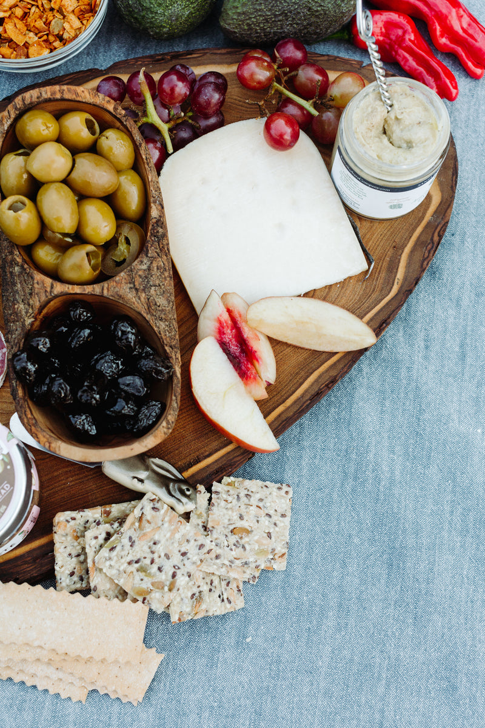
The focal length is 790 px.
Q: Does the wedge of white cheese near 254,216 stretch wider than 5 centimetres?
A: yes
Q: Please estimate the real-world length of the sliced apple wedge near 310,324, taking its longest visible dimension. A rough figure will do.
A: 8 centimetres
Q: How far away does the wedge of white cheese near 254,216 sit from the point where this was shot? A rough figure will do.
A: 47 centimetres
Q: Now find how far the wedge of white cheese near 254,216 is from the sliced apple wedge near 310,324. A rough figure will do.
A: 7 centimetres
Q: In the real world, how wide is the bunch of red grapes near 172,105? A rough figure will do.
A: 7 centimetres
Q: How broad is the glass jar of dip near 389,149? A rough figure will do.
A: 6 centimetres
Q: Measure the width of the sliced apple wedge near 310,324 from the image. A rough figure will do.
A: 3 centimetres
Q: I want to know how far the bunch of red grapes near 172,105 is from the camera. A rough figure will do.
A: 46 centimetres
